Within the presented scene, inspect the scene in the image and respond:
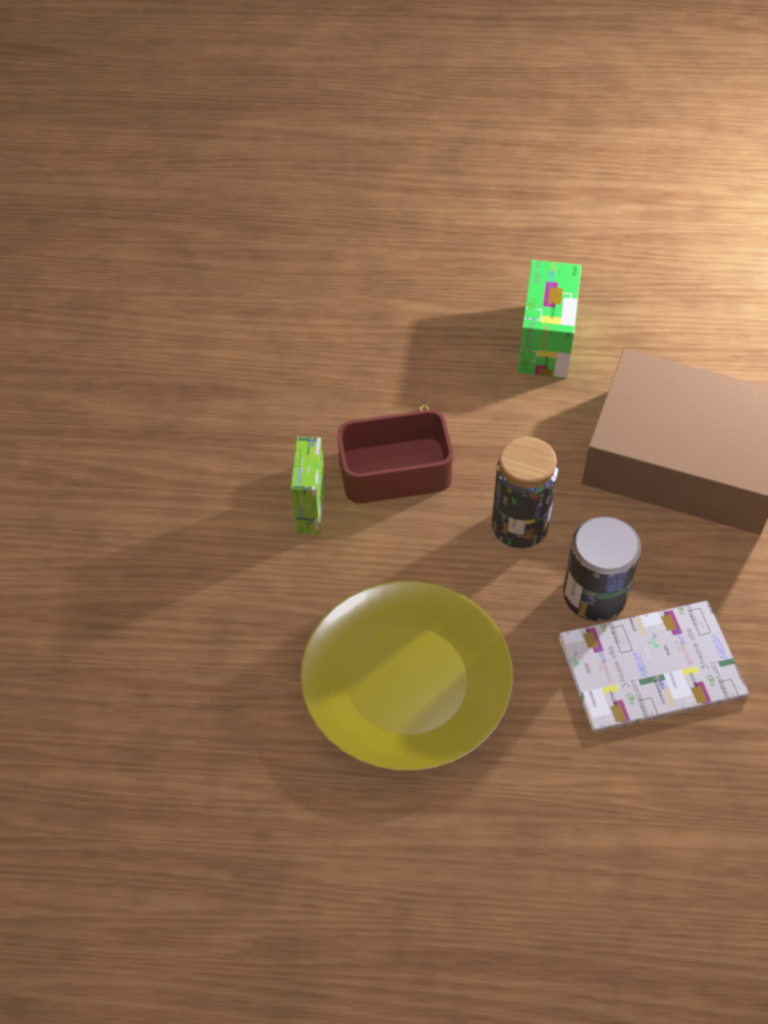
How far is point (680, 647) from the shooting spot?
143.6 centimetres

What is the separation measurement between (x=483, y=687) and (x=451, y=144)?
2.973 ft

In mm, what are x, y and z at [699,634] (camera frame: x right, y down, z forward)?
(352, 137, 1445)

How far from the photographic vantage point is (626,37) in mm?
2075

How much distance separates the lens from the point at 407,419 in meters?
1.58

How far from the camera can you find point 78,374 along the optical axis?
168.8cm

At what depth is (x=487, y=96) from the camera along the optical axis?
199.6 cm

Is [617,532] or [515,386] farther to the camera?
[515,386]

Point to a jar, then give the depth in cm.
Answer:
[524, 492], 142.7 cm

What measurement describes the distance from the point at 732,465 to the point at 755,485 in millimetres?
36

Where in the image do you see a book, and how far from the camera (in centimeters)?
[652,666], 142.3 centimeters

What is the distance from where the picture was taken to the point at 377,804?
53.06 inches

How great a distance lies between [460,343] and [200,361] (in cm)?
34.3

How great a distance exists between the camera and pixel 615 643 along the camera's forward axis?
1440 mm

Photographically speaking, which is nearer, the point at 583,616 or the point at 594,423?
the point at 583,616

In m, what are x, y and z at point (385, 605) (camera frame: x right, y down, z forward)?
(0.002, 0.106, 1.468)

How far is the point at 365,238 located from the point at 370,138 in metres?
0.21

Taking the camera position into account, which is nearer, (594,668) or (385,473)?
(594,668)

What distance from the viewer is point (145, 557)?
1526 millimetres
